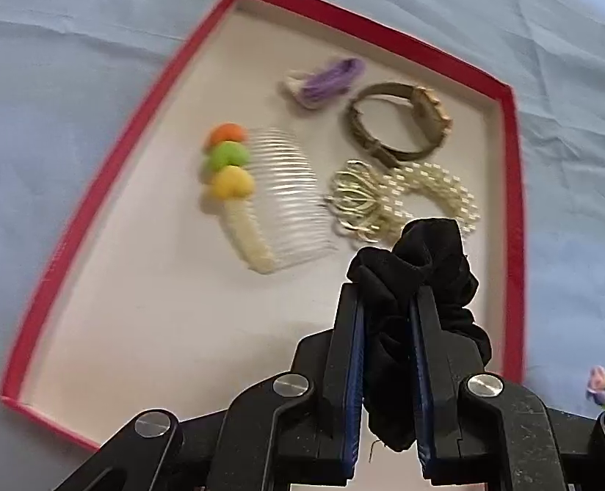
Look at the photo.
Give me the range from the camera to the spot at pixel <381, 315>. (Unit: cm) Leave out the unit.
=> 11.6
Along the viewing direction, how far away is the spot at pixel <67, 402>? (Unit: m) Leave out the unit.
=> 0.167
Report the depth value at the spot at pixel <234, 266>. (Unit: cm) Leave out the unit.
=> 21.4
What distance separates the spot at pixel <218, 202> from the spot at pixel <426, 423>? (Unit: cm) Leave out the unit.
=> 17.2
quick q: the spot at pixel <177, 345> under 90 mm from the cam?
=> No.
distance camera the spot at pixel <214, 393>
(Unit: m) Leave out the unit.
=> 0.187
